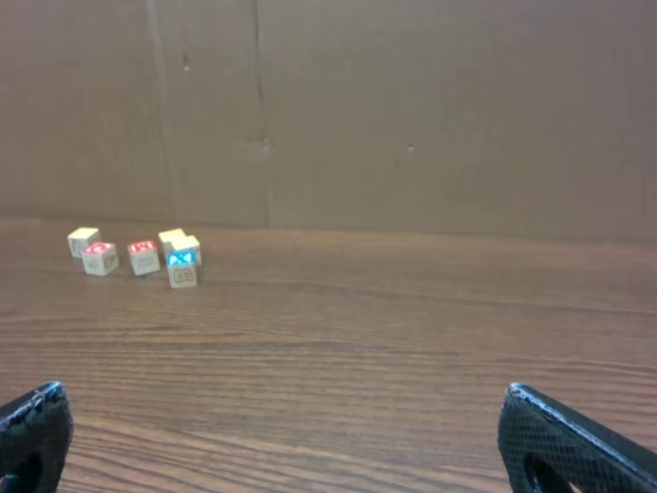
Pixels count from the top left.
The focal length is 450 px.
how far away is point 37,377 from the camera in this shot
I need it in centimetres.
35.9 cm.

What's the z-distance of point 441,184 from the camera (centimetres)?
60.5 cm.

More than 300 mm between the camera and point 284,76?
Yes.

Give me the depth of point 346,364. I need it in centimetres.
38.5 cm.

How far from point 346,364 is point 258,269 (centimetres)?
19.8 cm.

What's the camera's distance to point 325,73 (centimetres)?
55.9 cm.

